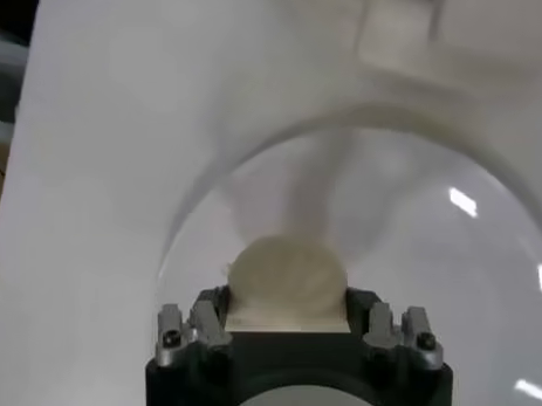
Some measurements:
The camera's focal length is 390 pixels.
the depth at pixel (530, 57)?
Close to 303 mm.
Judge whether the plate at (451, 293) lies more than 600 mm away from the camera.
No
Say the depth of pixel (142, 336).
That's 309 mm.
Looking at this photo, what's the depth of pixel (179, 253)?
I'd estimate 286 mm.
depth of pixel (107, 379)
Pixel (107, 379) sits about 309 mm away.
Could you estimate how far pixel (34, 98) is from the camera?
310 mm from the camera.
